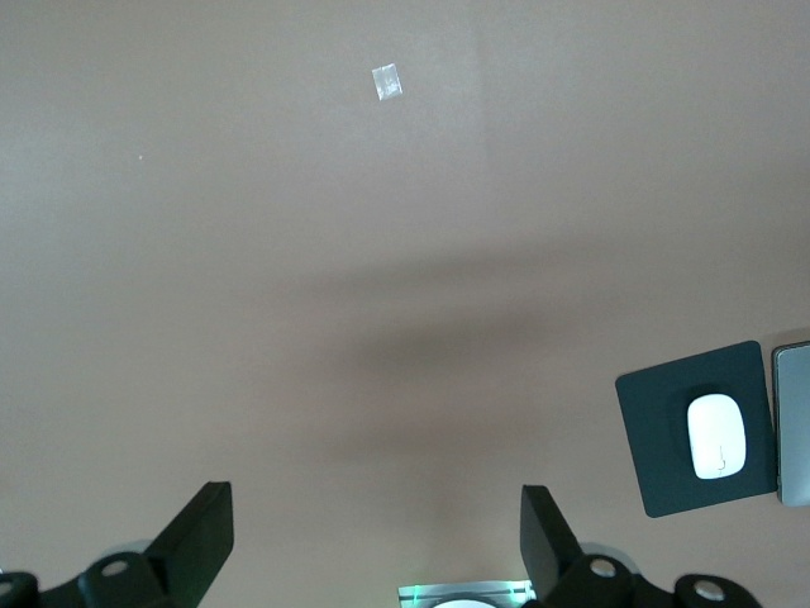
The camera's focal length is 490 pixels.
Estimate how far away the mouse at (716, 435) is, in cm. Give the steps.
Real span ≈ 6.0 cm
Endpoints: (690, 440), (744, 431)
Span in pixels = √((744 - 690)² + (440 - 431)²) = 55 px
Distance from the camera = focal length · real span / span in pixels = 490 · 6.0 / 55 = 53.5 cm
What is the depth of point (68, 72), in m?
0.509
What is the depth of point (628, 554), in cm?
64.1
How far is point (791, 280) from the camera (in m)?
0.523
